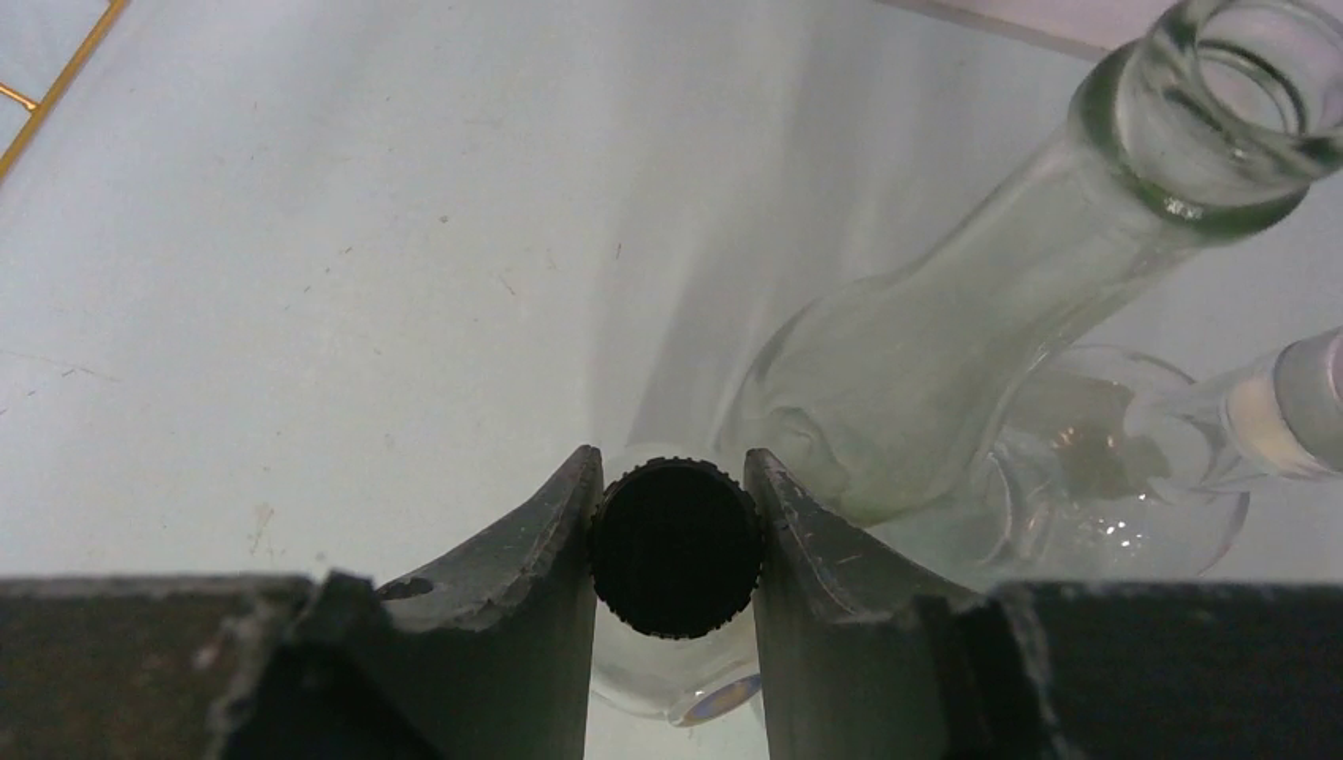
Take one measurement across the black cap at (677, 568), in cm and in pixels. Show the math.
True size ~ 3.0 cm
Edge pixels: (677, 459), (677, 637)
Size in pixels = 637 - 459 = 178 px
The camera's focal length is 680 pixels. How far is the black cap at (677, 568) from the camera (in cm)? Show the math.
Distance from the camera = focal length * true size / size in pixels = 680 * 3.0 / 178 = 11.5 cm
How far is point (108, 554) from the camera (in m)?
0.34
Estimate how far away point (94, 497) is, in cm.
34.3
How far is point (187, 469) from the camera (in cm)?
35.0
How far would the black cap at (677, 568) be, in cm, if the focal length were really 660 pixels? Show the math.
Distance from the camera = focal length * true size / size in pixels = 660 * 3.0 / 178 = 11.1 cm
